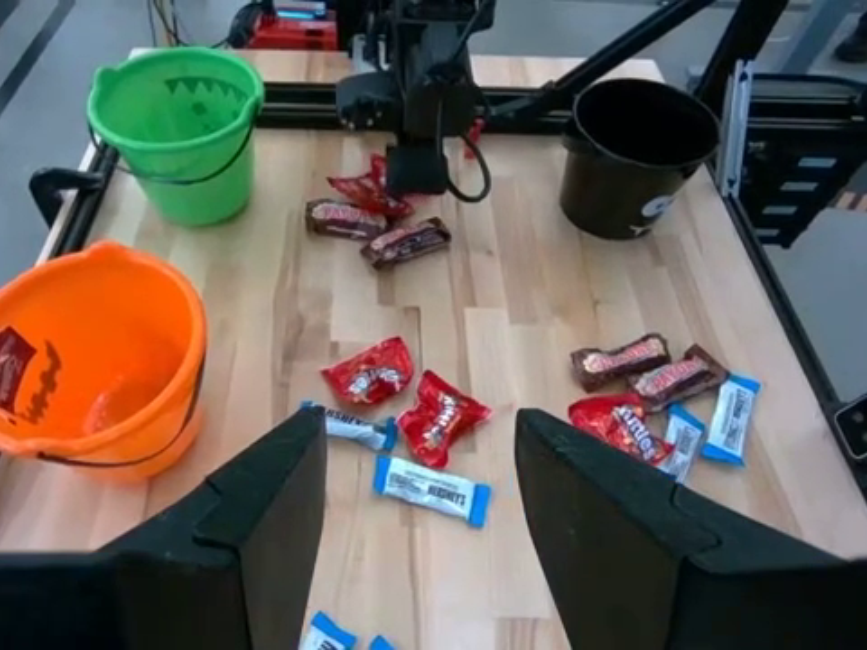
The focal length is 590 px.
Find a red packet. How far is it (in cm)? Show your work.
Position in the image: (447, 412)
Endpoints: (416, 457), (458, 392)
Apparent span = sqrt((458 - 416)^2 + (457 - 392)^2) = 77 px
True span ≈ 6.8 cm
Depth = focal length * true span / apparent span = 590 * 6.8 / 77 = 52.1 cm
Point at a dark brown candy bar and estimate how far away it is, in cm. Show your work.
Position in the image: (604, 367)
Endpoints: (574, 374), (665, 343)
Apparent span = sqrt((665 - 574)^2 + (374 - 343)^2) = 96 px
True span ≈ 9.1 cm
Depth = focal length * true span / apparent span = 590 * 9.1 / 96 = 55.9 cm
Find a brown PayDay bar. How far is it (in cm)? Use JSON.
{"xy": [692, 376], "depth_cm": 52.2}
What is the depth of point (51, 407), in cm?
47.0
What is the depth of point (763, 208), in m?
0.834
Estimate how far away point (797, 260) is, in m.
1.800
